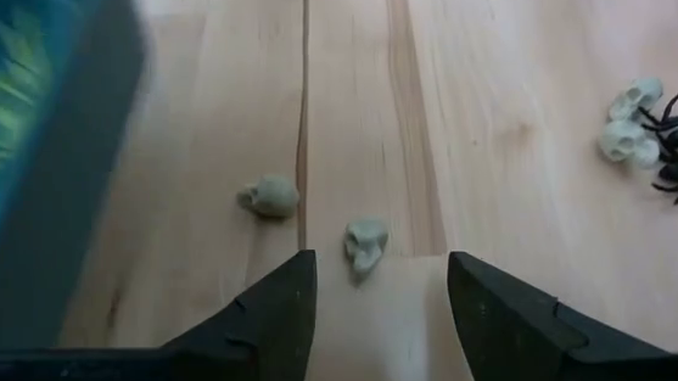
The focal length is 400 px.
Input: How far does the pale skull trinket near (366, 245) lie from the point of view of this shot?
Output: Around 11.8 centimetres.
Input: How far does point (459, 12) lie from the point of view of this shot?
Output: Around 16.8 centimetres.
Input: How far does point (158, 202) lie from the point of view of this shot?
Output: Around 12.9 centimetres.
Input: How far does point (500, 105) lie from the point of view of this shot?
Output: Around 14.5 centimetres.
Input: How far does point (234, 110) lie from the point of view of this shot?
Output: Around 14.6 centimetres.
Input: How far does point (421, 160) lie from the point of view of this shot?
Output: Around 13.5 centimetres.
